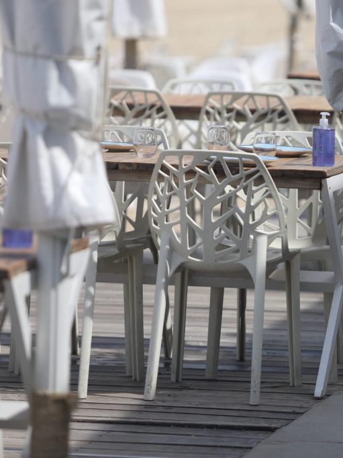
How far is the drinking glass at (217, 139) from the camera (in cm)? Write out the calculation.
Edges: (218, 124), (218, 150)
Real size: about 9.9 cm
Size in the image = 150 - 124 = 26 px
Focal length: about 2480 px
Distance from the camera = focal length * real size / size in the image = 2480 * 9.9 / 26 = 944.3 cm
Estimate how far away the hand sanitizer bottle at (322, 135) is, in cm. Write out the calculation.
Edges: (324, 111), (323, 167)
Real size: about 19.7 cm
Size in the image = sqrt((324 - 323)^2 + (167 - 111)^2) = 56 px
Distance from the camera = focal length * real size / size in the image = 2480 * 19.7 / 56 = 872.4 cm
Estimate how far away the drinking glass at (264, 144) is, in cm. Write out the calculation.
Edges: (252, 144), (276, 144)
Real size: about 9.2 cm
Size in the image = 276 - 252 = 24 px
Distance from the camera = focal length * real size / size in the image = 2480 * 9.2 / 24 = 950.7 cm
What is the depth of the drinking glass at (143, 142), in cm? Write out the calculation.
Edges: (145, 127), (145, 158)
Real size: about 11.6 cm
Size in the image = 158 - 127 = 31 px
Distance from the camera = focal length * real size / size in the image = 2480 * 11.6 / 31 = 928.0 cm
